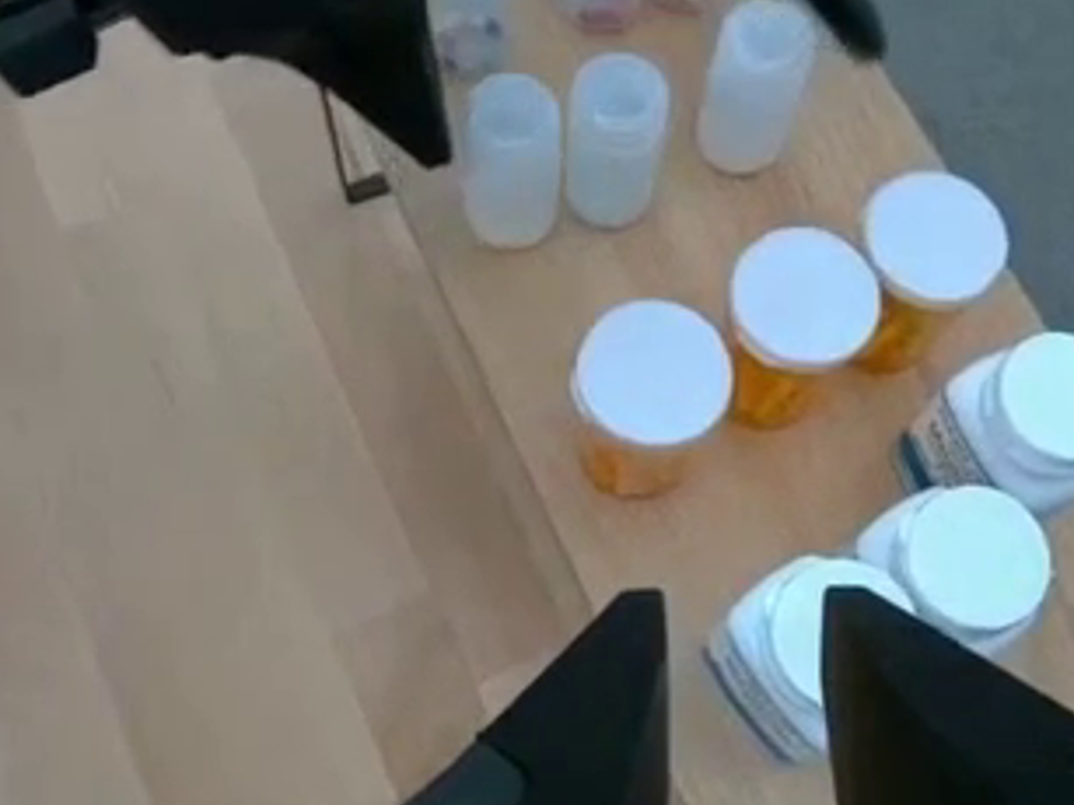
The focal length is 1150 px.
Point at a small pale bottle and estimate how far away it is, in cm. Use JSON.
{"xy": [764, 47], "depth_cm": 37.6}
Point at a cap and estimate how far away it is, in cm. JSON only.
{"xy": [655, 379], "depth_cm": 32.7}
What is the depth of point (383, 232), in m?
0.568
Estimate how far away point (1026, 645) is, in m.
0.377
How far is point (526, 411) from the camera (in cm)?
38.9
